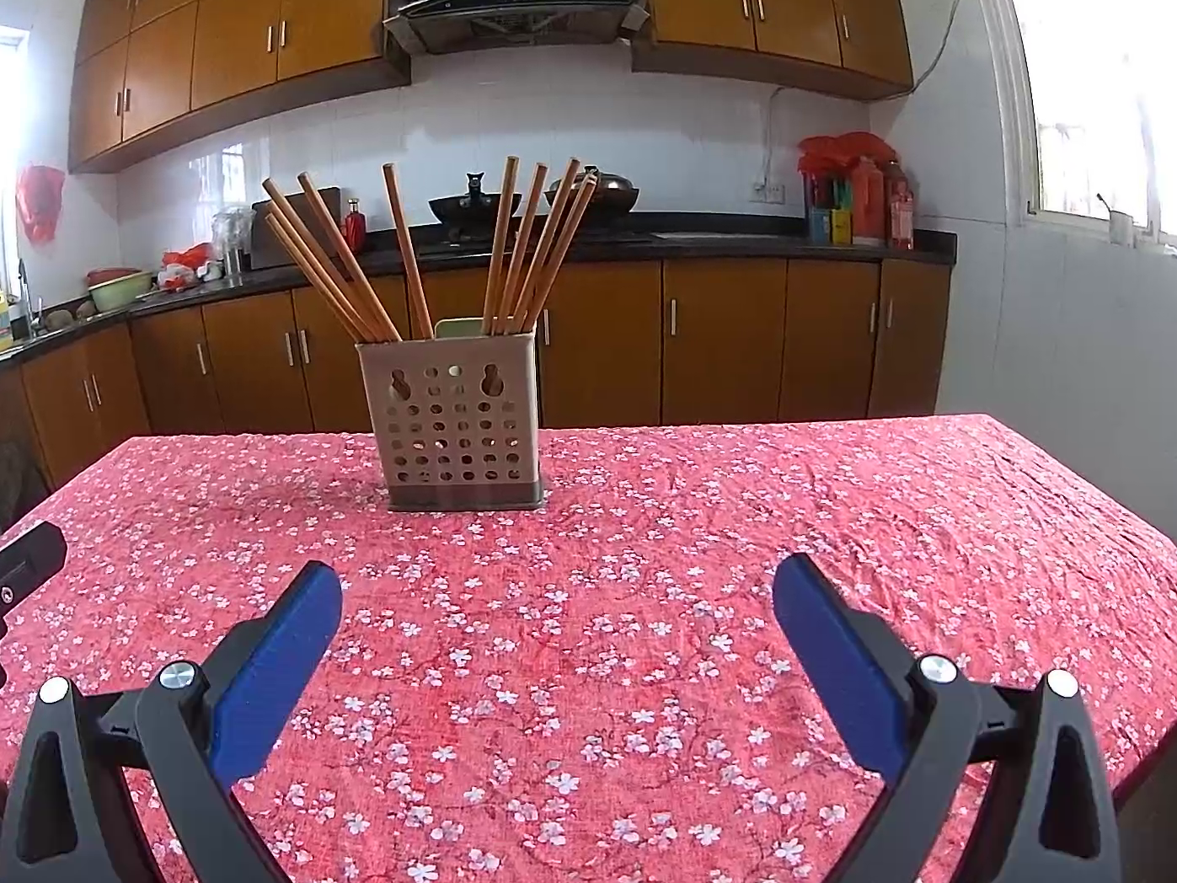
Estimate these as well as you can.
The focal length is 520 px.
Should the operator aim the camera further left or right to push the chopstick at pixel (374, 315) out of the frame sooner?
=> Right.
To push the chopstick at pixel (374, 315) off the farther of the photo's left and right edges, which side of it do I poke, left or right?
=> Left.
